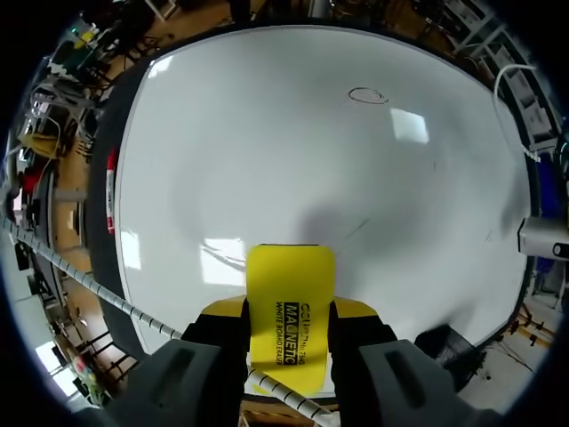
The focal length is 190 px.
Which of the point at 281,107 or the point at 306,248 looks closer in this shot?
the point at 306,248

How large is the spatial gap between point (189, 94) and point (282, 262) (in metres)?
0.252

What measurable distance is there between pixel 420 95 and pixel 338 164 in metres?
0.176

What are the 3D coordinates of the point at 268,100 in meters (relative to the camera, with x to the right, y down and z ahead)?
(-0.024, -0.133, 0.184)

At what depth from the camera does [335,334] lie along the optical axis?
0.224ft

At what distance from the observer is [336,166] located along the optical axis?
0.593 feet

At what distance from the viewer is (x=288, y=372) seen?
0.268ft

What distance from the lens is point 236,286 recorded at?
189mm

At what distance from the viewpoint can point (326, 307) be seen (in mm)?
88

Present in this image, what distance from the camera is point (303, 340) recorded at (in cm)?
8.5

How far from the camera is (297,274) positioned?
0.093m

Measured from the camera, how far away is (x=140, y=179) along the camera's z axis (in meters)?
0.195

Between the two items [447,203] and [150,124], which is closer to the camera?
[447,203]

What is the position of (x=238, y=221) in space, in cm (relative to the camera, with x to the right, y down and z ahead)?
(-5.2, 0.3, 18.8)

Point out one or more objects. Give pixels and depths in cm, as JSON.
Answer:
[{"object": "flat yellow eraser", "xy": [291, 294], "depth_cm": 9.0}]

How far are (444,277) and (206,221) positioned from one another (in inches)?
12.00

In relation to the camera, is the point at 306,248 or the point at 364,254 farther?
the point at 364,254

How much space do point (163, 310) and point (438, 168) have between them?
41.3 cm
